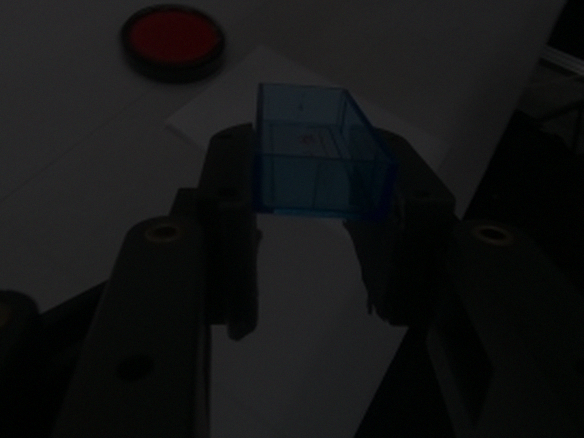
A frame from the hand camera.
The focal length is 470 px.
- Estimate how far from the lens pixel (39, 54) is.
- 287 mm
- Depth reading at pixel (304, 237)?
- 245 mm
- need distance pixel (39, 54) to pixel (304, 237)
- 209 mm
